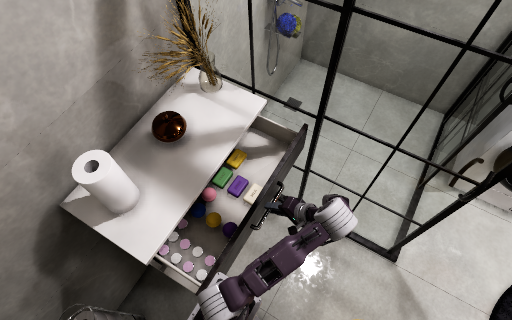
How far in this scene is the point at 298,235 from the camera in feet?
2.264

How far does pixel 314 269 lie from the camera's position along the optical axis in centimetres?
185.2

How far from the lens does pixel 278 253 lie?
68.2 cm

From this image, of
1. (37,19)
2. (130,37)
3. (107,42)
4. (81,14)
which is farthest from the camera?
(130,37)

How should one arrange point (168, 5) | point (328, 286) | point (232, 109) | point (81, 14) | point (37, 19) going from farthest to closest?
point (328, 286), point (232, 109), point (168, 5), point (81, 14), point (37, 19)

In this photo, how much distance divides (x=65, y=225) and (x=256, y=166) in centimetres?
72.1

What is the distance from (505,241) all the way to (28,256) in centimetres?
240.0

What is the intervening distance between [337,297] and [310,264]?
0.224 meters

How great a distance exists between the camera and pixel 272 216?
79.32 inches

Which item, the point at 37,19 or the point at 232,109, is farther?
the point at 232,109

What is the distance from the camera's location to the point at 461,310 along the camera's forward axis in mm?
1730

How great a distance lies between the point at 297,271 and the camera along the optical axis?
1.849 m

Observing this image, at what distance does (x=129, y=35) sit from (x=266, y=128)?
1.991 feet

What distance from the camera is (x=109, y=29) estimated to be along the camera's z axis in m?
0.920

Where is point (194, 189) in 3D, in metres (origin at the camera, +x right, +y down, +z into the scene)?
(-0.205, 0.098, 1.062)

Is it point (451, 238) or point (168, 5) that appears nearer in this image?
point (168, 5)

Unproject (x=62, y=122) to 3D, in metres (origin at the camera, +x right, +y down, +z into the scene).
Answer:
(-0.560, -0.108, 0.922)

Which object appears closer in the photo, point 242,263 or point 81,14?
point 81,14

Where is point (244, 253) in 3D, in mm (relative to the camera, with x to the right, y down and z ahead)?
(-69, 559, 1906)

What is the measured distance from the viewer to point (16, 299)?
1074 mm

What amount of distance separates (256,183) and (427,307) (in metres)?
1.275

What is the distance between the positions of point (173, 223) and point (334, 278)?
1.185 meters

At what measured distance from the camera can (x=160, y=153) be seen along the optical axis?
1134 mm
